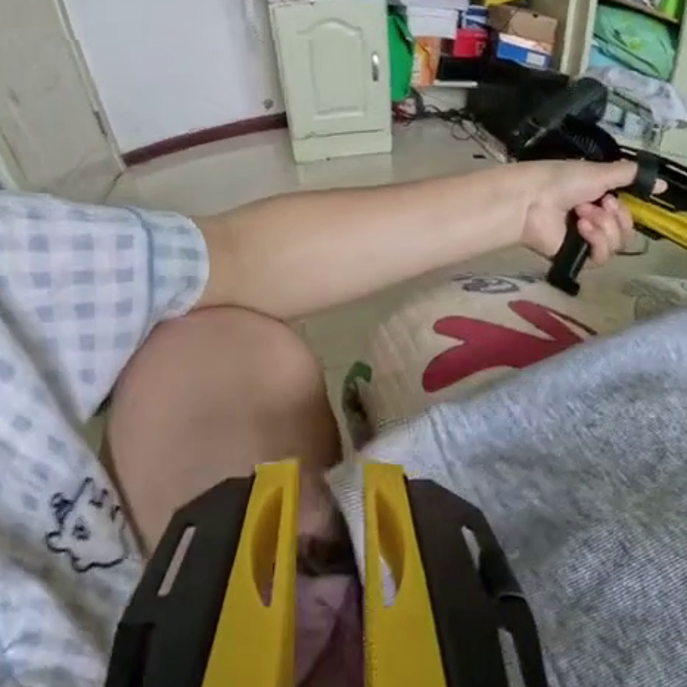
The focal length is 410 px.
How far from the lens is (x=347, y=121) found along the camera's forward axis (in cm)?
168.5

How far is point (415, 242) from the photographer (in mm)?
303

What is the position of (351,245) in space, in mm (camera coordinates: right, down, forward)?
(6, -69, 297)

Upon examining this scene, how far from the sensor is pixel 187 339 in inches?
10.61

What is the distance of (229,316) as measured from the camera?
0.29m

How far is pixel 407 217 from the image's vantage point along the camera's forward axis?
0.30 meters

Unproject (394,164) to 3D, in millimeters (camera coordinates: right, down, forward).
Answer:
(211, -766, 1737)

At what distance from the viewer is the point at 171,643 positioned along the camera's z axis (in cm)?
5.5

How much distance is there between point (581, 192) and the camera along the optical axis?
0.954 feet

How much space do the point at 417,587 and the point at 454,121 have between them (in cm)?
239.7

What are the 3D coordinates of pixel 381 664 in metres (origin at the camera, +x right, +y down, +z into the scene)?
(0.007, 0.051, 0.053)

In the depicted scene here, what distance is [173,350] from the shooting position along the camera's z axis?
265 millimetres

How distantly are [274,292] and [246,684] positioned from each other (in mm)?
270

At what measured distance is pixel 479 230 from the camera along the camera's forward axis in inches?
12.07
